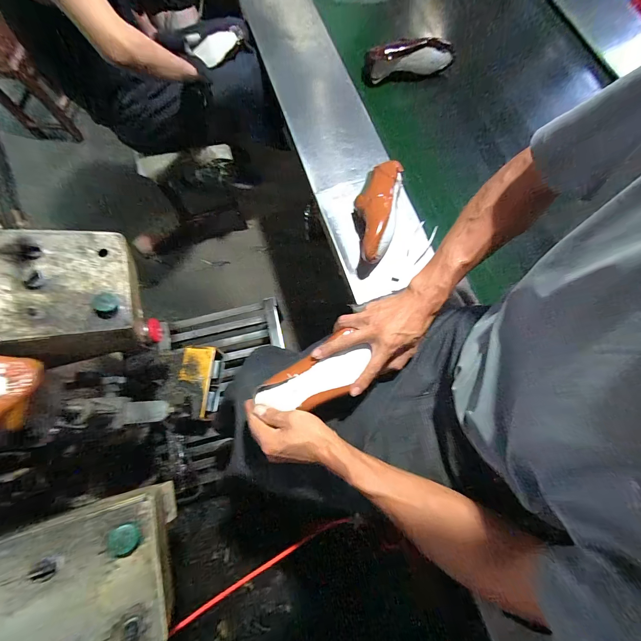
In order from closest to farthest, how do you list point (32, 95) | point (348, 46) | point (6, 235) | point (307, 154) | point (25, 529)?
point (25, 529), point (6, 235), point (307, 154), point (348, 46), point (32, 95)

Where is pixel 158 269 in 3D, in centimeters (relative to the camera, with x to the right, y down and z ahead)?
(-81.7, -25.9, 152.5)

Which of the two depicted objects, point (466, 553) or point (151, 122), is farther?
point (151, 122)

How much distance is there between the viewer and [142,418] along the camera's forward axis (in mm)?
574

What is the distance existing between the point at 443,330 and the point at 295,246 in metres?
1.048

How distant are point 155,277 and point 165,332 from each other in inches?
21.46

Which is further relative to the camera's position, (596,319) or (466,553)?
(466,553)

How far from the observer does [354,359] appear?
0.470 metres

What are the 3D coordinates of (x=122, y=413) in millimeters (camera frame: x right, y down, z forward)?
(-367, 173, 562)

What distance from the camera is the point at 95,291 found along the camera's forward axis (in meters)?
0.621

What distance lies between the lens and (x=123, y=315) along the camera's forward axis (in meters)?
0.619

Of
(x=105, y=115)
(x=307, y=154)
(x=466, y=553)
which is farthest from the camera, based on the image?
(x=105, y=115)

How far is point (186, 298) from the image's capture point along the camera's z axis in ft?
5.168

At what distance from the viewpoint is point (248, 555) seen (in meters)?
0.912

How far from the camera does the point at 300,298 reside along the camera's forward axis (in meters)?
1.387

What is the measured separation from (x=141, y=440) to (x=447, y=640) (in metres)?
0.973

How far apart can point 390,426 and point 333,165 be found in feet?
2.199

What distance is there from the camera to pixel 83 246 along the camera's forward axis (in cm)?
63.8

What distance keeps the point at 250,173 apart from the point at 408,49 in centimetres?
74.0

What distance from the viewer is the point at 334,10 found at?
1.166 m

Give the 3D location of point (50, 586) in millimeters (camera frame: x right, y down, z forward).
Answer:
(-401, 396, 451)

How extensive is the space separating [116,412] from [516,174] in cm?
74.4

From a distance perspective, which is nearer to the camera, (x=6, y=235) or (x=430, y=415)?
(x=430, y=415)
